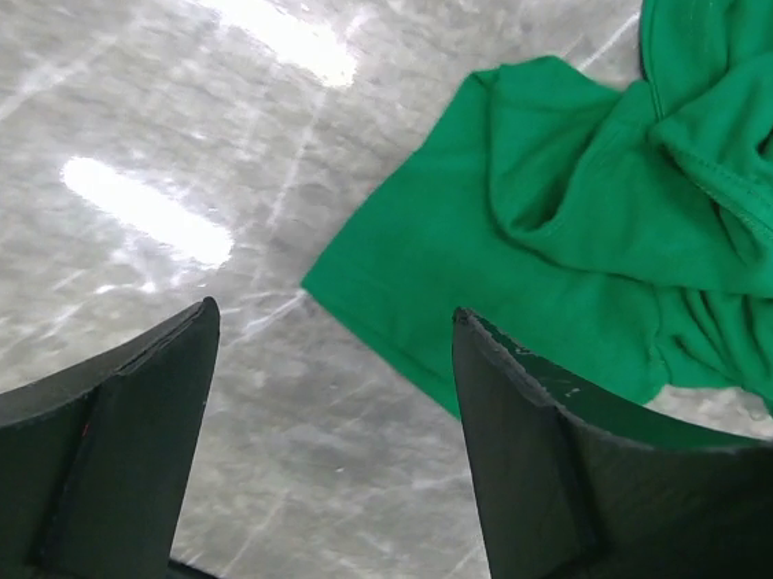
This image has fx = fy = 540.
Q: Distance from the jaw tips to the green t-shirt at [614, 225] along the approach axis?
A: The along-axis distance from the fingertips to the green t-shirt works out to 6.9 centimeters.
Q: how far left or right do the fingers have to go to be in line with the green t-shirt
A: Measured left/right from the fingertips, the green t-shirt sits 11.2 centimeters right.
